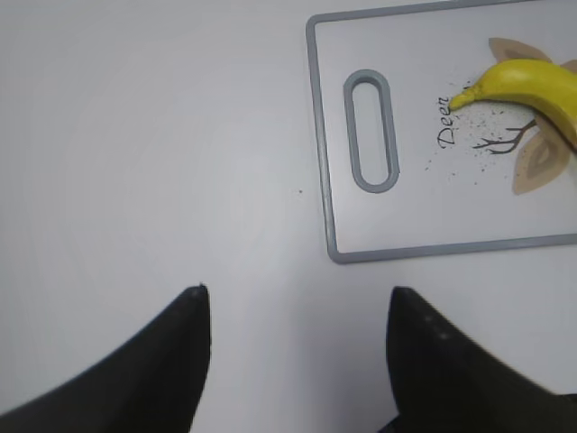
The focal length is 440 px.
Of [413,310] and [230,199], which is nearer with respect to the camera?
[413,310]

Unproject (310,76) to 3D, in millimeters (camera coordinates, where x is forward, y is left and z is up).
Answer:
(400, -17, 114)

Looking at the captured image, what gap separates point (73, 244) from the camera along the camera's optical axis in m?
0.392

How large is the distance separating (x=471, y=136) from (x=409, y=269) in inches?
4.95

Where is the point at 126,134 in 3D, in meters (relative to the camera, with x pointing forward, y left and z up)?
(0.403, 0.149, 0.062)

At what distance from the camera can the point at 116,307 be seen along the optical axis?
0.382m

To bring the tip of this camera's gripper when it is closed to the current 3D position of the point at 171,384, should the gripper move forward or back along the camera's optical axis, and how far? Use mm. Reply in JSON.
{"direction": "back", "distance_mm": 32}

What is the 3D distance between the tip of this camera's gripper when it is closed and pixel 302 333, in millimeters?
265

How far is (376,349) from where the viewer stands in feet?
1.209

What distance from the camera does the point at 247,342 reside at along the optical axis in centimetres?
37.4

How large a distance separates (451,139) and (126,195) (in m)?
0.289

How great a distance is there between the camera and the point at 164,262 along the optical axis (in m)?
0.386

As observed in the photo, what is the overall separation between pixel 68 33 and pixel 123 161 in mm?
135

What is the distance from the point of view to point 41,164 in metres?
0.403

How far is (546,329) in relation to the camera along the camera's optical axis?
14.40 inches

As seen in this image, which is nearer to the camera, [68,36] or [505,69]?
[505,69]

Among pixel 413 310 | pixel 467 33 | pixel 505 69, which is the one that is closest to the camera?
pixel 413 310

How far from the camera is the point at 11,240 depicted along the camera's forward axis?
394 mm

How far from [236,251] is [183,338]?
0.957 feet

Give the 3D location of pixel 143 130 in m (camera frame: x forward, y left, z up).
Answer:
(0.403, 0.134, 0.066)

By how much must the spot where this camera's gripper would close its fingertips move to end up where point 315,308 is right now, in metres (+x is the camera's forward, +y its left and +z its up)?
(0.255, -0.018, -0.057)

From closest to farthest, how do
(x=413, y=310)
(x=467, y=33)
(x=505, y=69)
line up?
(x=413, y=310) → (x=505, y=69) → (x=467, y=33)

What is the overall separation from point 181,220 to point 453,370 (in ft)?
1.103

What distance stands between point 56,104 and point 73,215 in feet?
0.344

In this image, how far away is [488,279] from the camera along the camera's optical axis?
37.3 cm

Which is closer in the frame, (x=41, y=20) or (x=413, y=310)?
(x=413, y=310)

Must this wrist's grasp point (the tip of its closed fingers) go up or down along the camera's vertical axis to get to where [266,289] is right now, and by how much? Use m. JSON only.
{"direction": "down", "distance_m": 0.042}
